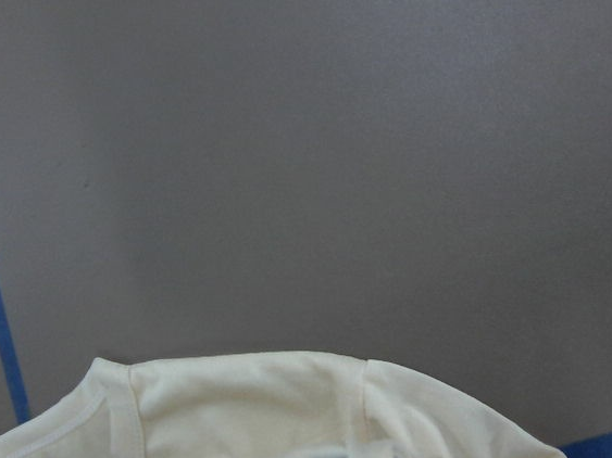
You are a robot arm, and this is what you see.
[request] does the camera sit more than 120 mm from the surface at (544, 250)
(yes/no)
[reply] yes
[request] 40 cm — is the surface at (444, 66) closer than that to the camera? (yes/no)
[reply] yes
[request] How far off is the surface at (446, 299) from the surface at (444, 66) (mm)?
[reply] 101 mm
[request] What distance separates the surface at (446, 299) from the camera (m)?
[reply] 0.21 m
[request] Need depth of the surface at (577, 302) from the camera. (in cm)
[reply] 19 cm
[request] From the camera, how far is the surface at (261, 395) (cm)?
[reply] 23 cm
